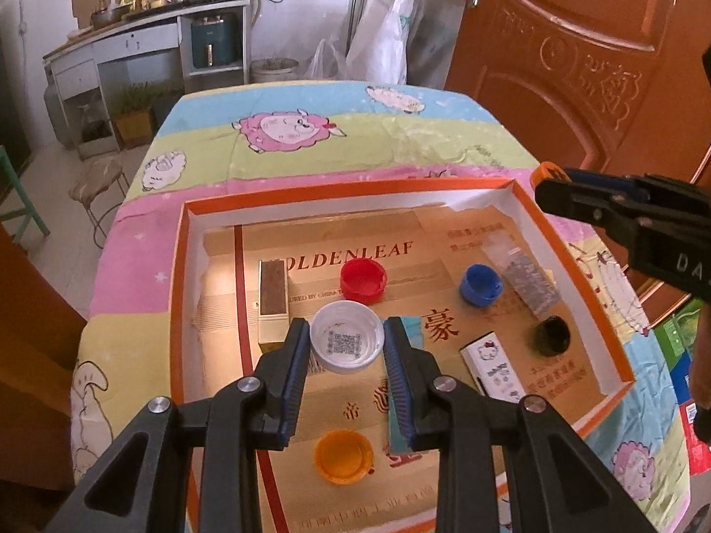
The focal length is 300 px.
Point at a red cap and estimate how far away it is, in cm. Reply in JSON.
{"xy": [363, 281], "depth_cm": 20.0}
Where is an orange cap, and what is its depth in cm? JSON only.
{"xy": [344, 456], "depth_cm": 13.0}
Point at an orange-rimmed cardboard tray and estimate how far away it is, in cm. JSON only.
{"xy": [181, 279], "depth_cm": 17.1}
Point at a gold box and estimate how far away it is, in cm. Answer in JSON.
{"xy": [272, 303], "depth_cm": 16.9}
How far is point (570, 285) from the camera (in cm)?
20.9
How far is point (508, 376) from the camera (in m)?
0.16
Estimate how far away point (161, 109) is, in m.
1.32
